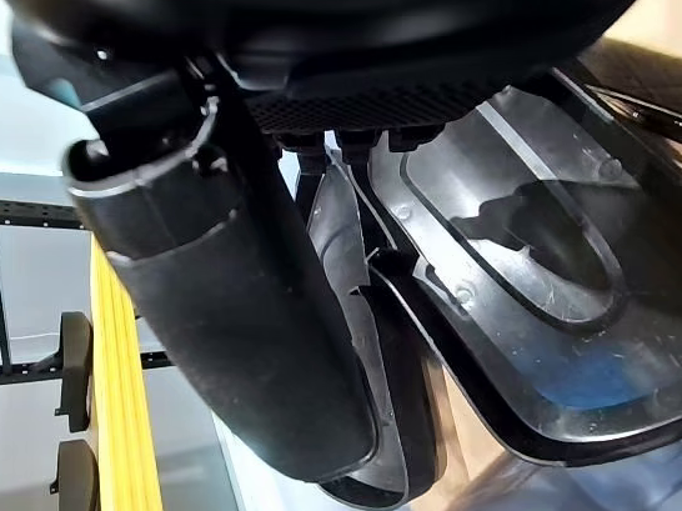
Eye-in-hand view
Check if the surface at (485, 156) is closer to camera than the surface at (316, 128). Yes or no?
No.
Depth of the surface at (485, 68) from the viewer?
Its depth is about 5.7 centimetres.
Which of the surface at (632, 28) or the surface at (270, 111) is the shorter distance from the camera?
That's the surface at (270, 111).
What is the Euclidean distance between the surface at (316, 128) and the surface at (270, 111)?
Close to 1.1 centimetres.
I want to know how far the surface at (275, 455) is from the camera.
About 8.6 centimetres.
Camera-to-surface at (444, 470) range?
25.1 centimetres, roughly.
